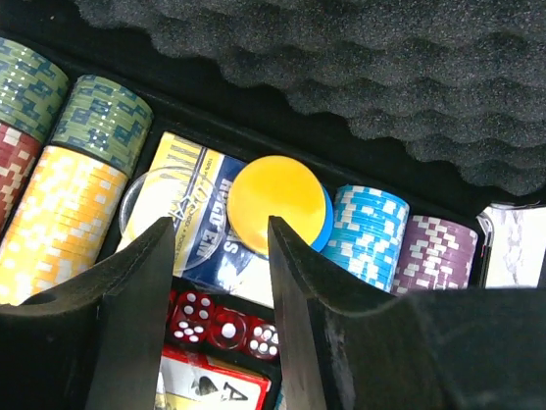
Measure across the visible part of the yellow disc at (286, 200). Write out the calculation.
Actual span ≈ 4.9 cm
Endpoints: (227, 214), (323, 192)
Span in the image = √((323 - 227)² + (214 - 192)²) = 98 px
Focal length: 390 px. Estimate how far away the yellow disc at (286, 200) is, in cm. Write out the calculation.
Depth = focal length × actual span / span in the image = 390 × 4.9 / 98 = 19.5 cm
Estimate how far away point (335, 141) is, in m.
0.198
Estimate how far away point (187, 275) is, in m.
0.185
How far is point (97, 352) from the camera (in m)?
0.061
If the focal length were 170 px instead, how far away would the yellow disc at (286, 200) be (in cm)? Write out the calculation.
Depth = focal length × actual span / span in the image = 170 × 4.9 / 98 = 8.5 cm
